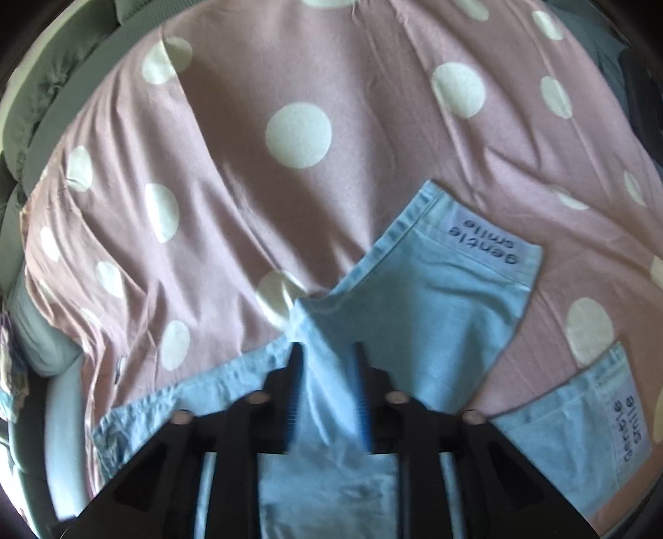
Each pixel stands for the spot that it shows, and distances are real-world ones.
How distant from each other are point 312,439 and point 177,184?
11.53 inches

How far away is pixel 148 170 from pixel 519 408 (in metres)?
0.454

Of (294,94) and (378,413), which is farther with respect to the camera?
(294,94)

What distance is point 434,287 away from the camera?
0.245m

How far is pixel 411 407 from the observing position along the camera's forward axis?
2.79 inches

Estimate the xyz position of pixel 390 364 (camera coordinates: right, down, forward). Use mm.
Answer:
(56, 74, 225)

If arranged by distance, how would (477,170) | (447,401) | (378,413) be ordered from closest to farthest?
(378,413) < (447,401) < (477,170)

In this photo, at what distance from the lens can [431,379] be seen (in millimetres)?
206

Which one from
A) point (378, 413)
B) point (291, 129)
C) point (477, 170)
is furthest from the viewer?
point (477, 170)

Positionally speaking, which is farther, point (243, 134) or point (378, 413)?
point (243, 134)

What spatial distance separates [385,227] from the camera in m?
0.256

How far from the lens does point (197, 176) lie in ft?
0.731

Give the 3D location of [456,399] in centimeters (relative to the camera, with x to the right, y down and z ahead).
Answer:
(11.2, 10.3, 19.2)

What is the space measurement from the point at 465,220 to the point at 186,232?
1.045 feet

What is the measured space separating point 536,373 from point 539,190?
0.220 m

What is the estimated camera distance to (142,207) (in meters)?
0.243

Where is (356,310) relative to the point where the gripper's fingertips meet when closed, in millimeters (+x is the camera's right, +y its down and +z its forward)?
(25, -10, 127)

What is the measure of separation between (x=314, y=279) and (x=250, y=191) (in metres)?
0.109

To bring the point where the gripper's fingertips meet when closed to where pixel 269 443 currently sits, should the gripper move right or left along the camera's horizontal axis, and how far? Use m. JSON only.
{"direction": "left", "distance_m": 0.019}

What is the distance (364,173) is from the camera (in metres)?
0.238

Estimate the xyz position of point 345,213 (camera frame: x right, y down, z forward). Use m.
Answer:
(0.015, -0.071, 0.250)

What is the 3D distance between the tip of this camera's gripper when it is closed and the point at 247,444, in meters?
0.078

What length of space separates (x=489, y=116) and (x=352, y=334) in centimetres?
30.7

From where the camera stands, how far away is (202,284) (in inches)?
11.13

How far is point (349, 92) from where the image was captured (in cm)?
20.2

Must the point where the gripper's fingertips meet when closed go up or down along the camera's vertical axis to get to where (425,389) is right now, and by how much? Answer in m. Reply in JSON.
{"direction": "down", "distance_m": 0.057}
